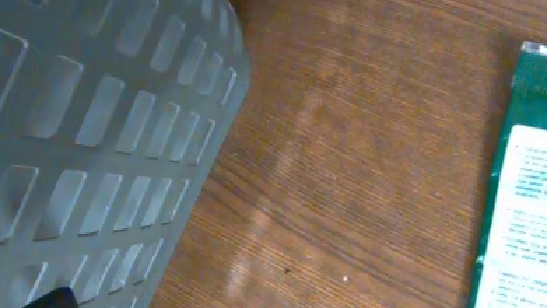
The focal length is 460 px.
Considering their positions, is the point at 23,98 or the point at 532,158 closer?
the point at 23,98

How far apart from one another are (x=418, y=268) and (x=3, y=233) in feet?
0.671

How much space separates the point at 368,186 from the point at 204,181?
108mm

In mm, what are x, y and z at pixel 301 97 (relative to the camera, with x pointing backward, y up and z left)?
(-298, 37, -19)

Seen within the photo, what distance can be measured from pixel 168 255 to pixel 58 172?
150 millimetres

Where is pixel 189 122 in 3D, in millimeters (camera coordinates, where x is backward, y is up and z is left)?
(-239, 16, 43)

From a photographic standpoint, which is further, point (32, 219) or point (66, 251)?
point (66, 251)

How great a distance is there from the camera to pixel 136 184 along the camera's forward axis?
0.214 metres

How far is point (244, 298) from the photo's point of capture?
0.292 m

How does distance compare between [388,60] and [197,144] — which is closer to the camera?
[197,144]

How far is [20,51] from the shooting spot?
13.3 centimetres

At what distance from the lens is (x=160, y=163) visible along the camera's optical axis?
225mm

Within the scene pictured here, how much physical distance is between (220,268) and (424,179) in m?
0.142

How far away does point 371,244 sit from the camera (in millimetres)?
269

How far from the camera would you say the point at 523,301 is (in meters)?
0.226

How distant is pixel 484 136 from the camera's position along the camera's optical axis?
0.255 meters

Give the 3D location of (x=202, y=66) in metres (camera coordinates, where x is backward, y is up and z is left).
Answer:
(-0.226, 0.043, 0.034)

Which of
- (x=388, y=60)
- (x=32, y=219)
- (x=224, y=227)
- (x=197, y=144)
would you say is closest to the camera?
(x=32, y=219)

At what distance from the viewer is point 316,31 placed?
301mm

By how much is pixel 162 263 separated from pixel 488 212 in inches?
7.89

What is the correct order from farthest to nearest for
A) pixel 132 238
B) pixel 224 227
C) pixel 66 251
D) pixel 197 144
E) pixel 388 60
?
pixel 224 227 > pixel 388 60 > pixel 197 144 > pixel 132 238 > pixel 66 251

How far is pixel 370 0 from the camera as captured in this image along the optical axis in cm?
29.2
